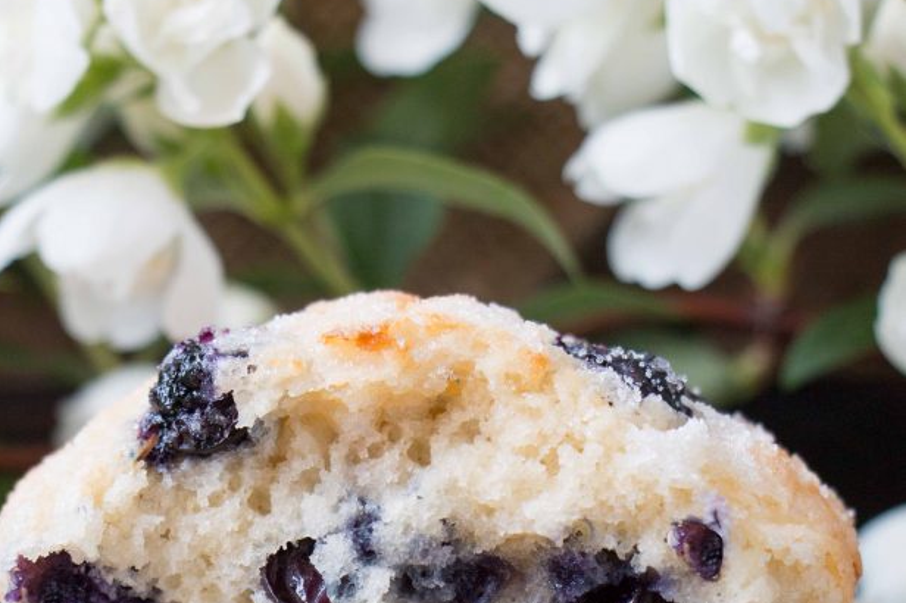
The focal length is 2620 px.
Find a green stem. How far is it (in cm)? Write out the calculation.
Location: (286, 218)
Edges: (218, 141), (350, 290)
Size in the image = √((350 - 218)² + (290 - 141)²) = 199 px
Real size ≈ 2.4 cm
Distance from the camera = focal length · real size / size in the image = 2620 · 2.4 / 199 = 31.6 cm
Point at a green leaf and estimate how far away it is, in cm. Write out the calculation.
Location: (444, 191)
Edges: (339, 161), (568, 240)
Size in the image = √((568 - 339)² + (240 - 161)²) = 242 px
Real size ≈ 2.6 cm
Distance from the camera = focal length · real size / size in the image = 2620 · 2.6 / 242 = 28.1 cm
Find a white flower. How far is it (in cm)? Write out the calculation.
Location: (116, 255)
Edges: (16, 206), (215, 303)
Size in the image = √((215 - 16)² + (303 - 206)²) = 221 px
Real size ≈ 2.3 cm
Distance from the camera = focal length · real size / size in the image = 2620 · 2.3 / 221 = 27.3 cm
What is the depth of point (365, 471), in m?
0.214
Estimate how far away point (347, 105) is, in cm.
37.3
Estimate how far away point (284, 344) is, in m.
0.214
